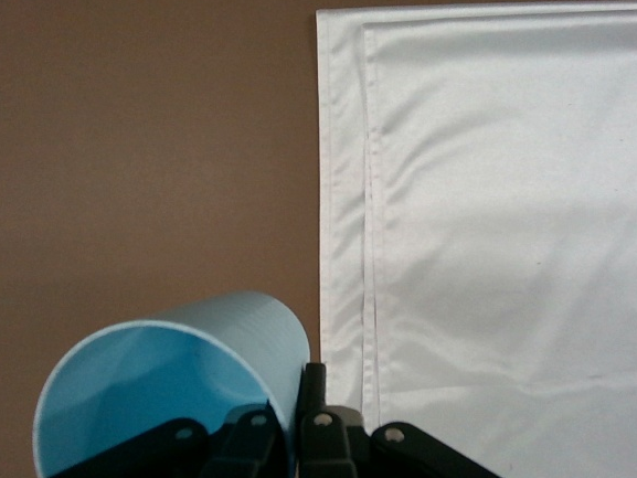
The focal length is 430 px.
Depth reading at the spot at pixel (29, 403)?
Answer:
Approx. 44.6 centimeters.
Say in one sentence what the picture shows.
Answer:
A black gripper holds a light blue cup by its wall above a brown surface, next to a folded white cloth.
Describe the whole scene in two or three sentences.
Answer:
A plain brown surface fills the left side of the view, and a folded, slightly shiny white cloth with stitched edges covers most of the right side. At the lower left, a light blue cup lies tilted with its open end towards the camera. Black gripper fingers reach in from the bottom edge and pinch the cup's wall.
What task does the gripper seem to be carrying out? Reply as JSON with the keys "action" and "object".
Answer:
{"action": "gripping", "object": "light blue cup"}
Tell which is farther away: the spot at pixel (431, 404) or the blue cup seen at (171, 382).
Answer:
The spot at pixel (431, 404).
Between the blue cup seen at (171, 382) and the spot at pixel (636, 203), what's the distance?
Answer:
Approx. 44.5 centimeters.
